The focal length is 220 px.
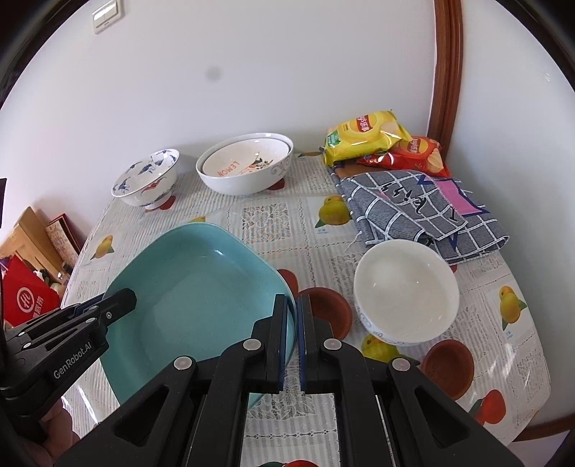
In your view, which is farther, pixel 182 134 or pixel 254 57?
pixel 182 134

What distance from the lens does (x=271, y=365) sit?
69 mm

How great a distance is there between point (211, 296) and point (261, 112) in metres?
0.456

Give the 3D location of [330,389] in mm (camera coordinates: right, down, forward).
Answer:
(13, 50, 64)

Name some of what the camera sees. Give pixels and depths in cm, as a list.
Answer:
- plain white bowl (406, 291): 24.5 cm
- folded checked cloth (424, 212): 30.7 cm

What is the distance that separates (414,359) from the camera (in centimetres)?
20.0

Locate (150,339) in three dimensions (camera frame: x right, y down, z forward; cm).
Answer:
(-10.9, 7.2, 13.4)

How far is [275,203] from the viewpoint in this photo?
38.0cm

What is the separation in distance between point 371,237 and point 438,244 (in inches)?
4.22

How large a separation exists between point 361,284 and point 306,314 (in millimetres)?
135

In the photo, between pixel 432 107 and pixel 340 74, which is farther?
pixel 432 107

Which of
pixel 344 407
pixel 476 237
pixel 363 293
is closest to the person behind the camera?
pixel 344 407

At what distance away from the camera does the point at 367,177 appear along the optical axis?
348mm

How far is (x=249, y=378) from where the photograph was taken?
2.50 inches

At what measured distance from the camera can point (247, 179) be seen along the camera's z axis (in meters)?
0.348

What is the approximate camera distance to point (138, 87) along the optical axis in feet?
1.065

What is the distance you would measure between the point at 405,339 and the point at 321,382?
5.67 inches

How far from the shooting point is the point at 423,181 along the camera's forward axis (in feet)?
1.069
